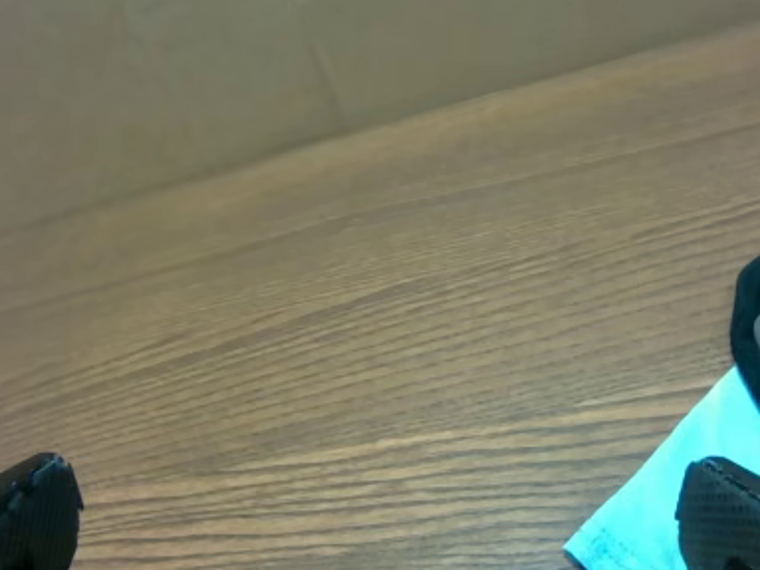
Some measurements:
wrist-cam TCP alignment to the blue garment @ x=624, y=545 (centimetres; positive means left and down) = -9, +12
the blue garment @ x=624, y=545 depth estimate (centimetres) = 23
